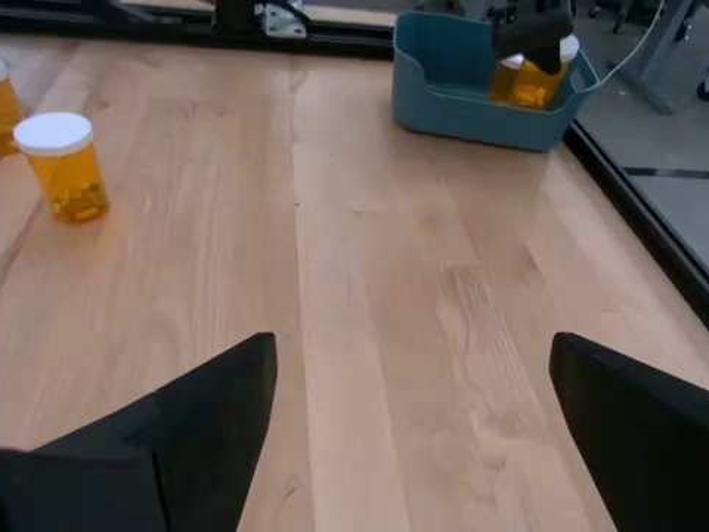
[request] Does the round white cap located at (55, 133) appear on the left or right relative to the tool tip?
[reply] Left.
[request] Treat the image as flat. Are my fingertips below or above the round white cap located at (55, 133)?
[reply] Below.
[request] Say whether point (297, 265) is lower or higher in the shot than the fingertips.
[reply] Higher.
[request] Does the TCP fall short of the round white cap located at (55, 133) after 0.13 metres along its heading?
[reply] Yes.
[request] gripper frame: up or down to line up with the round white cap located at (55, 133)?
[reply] Up.
